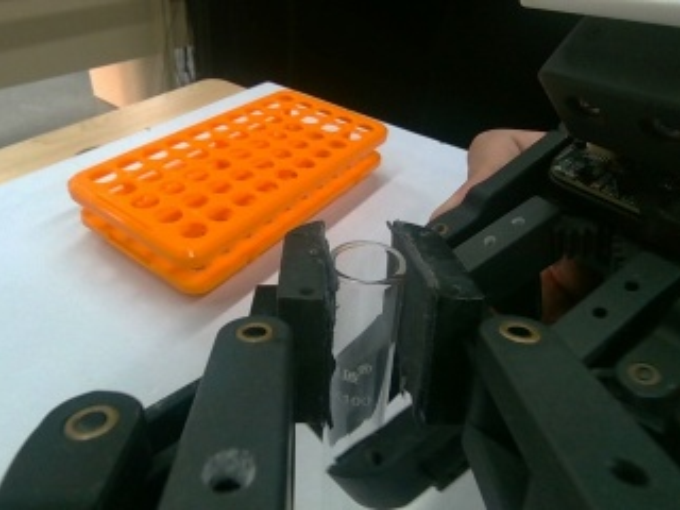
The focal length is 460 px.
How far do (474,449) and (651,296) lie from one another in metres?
0.061

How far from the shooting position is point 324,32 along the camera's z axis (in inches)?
48.82

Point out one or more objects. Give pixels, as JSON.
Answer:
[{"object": "clear glass tube", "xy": [366, 319]}]

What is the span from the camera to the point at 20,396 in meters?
0.228

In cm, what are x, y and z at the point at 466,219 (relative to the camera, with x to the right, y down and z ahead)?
(3.8, -1.1, 14.4)

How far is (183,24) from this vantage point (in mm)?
1680

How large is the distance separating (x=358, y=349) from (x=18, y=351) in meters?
0.243

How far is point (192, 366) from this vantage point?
10.06 inches

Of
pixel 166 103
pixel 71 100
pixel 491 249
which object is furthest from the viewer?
pixel 71 100

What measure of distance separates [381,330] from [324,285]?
0.018 meters

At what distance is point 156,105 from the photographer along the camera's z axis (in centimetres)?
56.0

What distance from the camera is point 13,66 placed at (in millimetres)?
1338

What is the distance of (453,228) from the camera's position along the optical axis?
0.475 ft

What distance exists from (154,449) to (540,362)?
0.187ft

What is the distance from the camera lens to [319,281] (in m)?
0.084

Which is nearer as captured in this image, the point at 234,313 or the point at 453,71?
the point at 234,313

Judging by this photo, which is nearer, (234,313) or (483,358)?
(483,358)

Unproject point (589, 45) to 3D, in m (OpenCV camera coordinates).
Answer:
(0.056, -0.047, 0.107)
